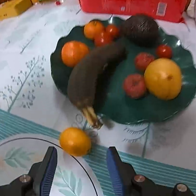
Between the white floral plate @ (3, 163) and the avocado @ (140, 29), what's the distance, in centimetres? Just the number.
29.8
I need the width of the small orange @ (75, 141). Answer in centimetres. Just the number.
3.8
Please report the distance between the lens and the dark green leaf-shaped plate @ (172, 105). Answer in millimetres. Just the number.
164
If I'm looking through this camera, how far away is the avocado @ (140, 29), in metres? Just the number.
0.206
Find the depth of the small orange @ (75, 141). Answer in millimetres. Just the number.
153
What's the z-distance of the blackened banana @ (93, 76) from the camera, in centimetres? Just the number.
17.0
